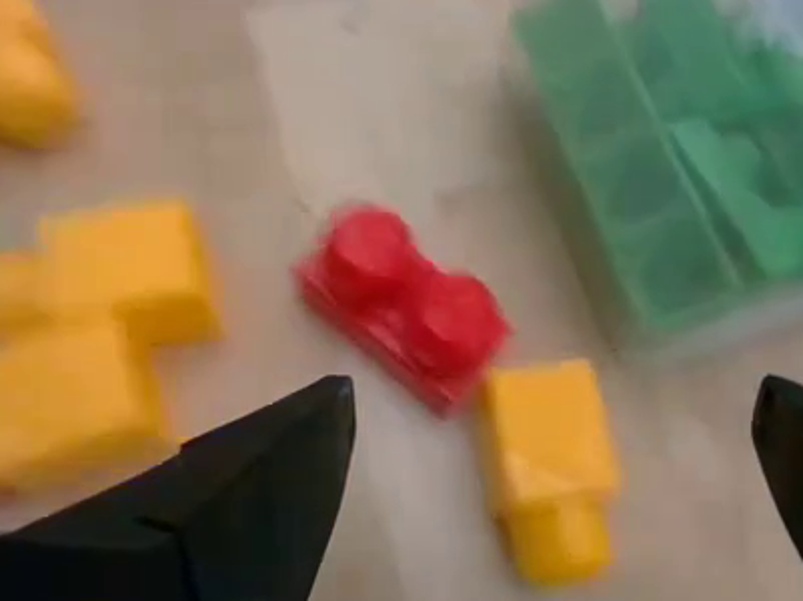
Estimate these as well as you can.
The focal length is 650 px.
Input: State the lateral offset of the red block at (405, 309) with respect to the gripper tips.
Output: left by 3.6 cm
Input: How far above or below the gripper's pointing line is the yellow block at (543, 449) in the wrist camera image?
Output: down by 4.0 cm
